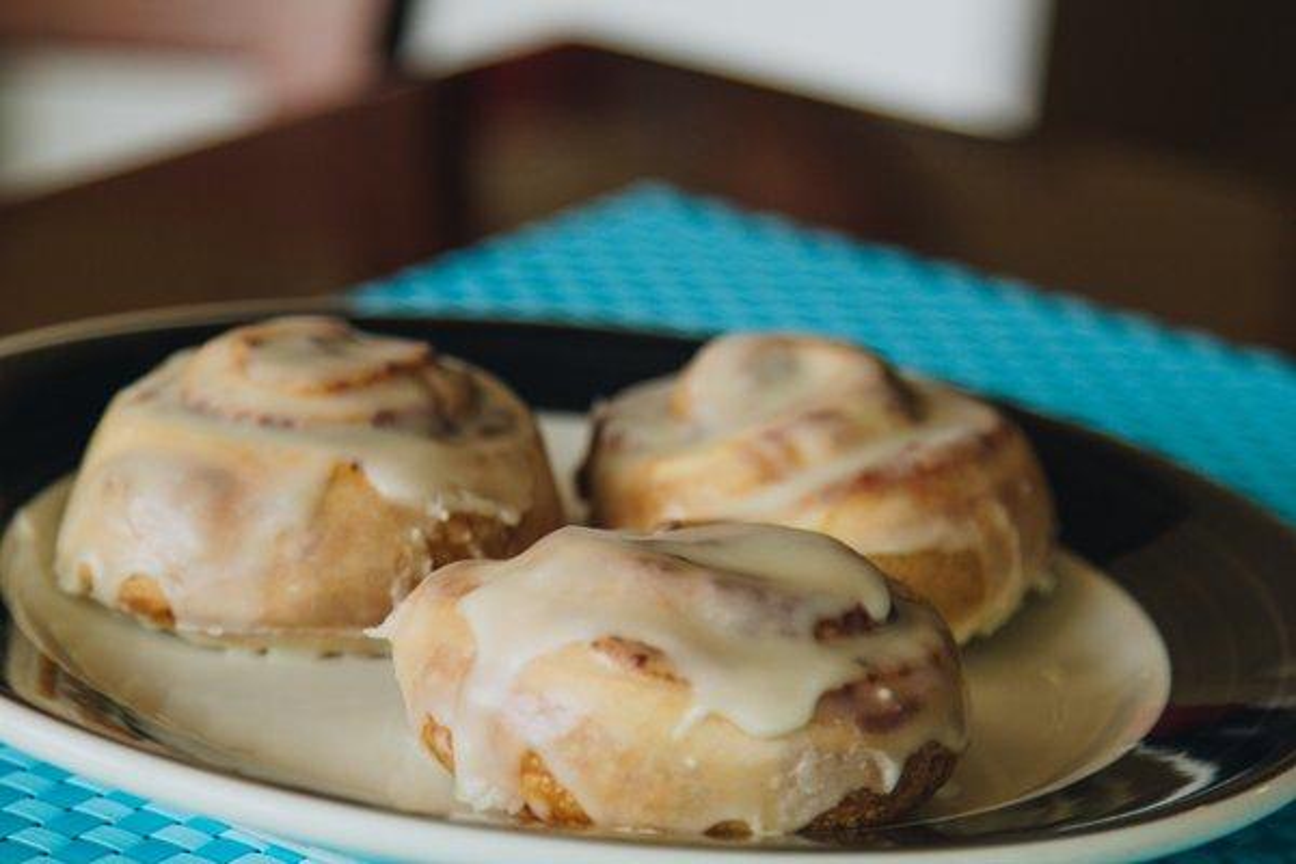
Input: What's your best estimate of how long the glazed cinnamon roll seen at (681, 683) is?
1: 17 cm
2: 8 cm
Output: 2
